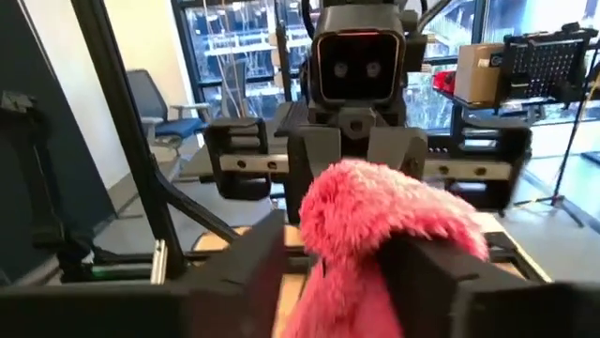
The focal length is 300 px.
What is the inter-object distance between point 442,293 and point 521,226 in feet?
8.101

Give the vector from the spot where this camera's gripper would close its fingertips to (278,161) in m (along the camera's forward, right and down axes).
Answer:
(0.090, -0.028, -0.023)

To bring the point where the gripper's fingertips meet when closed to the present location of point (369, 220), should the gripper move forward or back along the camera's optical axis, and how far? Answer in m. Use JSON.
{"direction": "back", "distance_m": 0.022}

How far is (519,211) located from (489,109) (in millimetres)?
790

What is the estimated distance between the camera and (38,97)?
80.22 inches

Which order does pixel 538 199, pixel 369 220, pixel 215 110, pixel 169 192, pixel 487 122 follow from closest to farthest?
1. pixel 369 220
2. pixel 487 122
3. pixel 169 192
4. pixel 538 199
5. pixel 215 110

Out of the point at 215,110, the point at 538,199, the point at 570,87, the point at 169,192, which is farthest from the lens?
the point at 215,110

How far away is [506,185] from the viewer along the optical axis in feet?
0.584

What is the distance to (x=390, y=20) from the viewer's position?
169 millimetres

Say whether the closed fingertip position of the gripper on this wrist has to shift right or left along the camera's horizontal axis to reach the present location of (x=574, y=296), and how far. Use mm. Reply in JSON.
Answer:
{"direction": "right", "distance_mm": 21}

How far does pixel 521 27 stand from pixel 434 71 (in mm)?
922

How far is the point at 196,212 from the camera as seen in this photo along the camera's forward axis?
2.041 ft

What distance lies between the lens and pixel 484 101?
2.088 metres

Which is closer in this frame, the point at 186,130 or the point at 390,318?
the point at 390,318

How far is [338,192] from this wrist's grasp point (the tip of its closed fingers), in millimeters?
16

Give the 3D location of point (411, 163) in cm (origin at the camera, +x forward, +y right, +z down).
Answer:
(16.4, 5.7, -0.3)

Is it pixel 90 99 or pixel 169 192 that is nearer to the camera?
pixel 169 192

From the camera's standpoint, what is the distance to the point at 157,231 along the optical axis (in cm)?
63.0

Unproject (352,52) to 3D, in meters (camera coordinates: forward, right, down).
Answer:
(0.173, 0.027, -0.067)

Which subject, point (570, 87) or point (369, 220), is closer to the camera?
point (369, 220)

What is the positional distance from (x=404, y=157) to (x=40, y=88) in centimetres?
270.6

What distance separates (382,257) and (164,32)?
373.8 cm

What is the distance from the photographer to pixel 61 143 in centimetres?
218.0

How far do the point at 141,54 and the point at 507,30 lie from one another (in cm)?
384.6

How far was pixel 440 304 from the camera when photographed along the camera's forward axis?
0.063m

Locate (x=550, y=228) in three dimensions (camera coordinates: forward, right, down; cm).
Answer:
(199.3, 162.6, 39.7)

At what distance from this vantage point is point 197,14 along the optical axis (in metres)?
3.276
